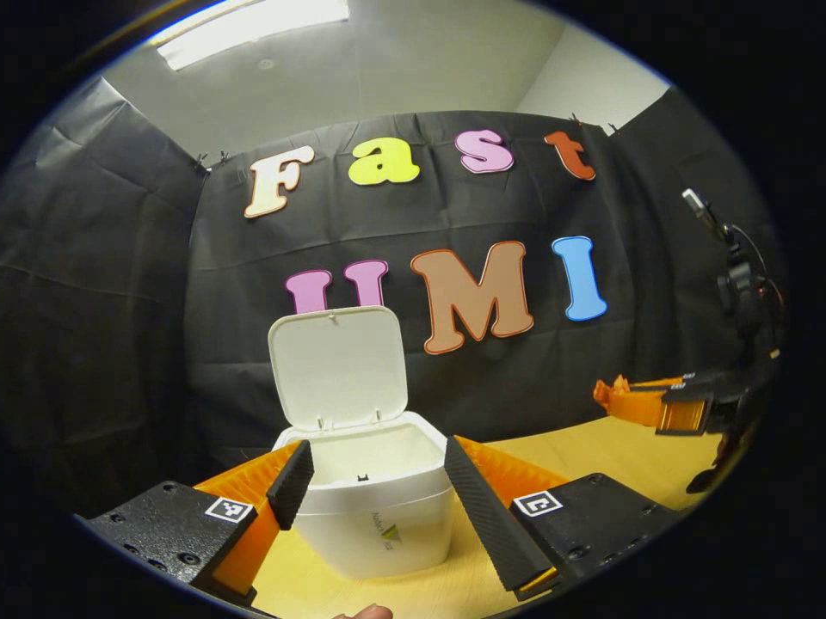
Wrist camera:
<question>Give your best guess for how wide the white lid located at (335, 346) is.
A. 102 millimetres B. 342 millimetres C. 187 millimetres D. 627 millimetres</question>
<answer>C.</answer>
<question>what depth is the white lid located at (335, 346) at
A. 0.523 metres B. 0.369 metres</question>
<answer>B.</answer>
